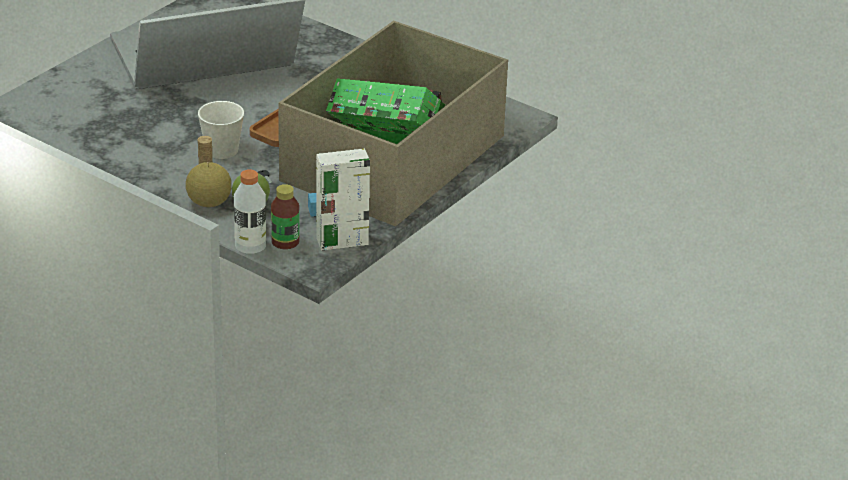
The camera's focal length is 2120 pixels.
Find the depth of the box located at [382, 106].

It's 391 centimeters away.

What depth does the camera see point [392, 51] at?

414 centimeters.

How far back from the lens is the laptop located at [210, 43]?

The depth is 415 centimeters.

Say the depth of point [444, 59].

It's roughly 408 centimeters from the lens.

